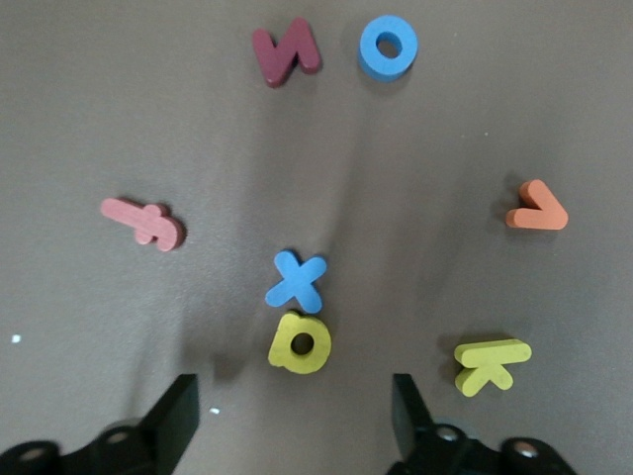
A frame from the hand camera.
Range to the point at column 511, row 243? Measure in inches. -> About 7.0 in from the camera.
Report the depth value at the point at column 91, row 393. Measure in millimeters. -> 166 mm, roughly.
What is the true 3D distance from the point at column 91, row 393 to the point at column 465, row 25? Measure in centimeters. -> That's roughly 23.3 cm.
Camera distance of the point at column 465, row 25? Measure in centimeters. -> About 17.1 cm.
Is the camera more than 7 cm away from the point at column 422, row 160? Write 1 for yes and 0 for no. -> 1
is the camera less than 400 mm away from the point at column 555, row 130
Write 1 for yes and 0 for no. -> 1
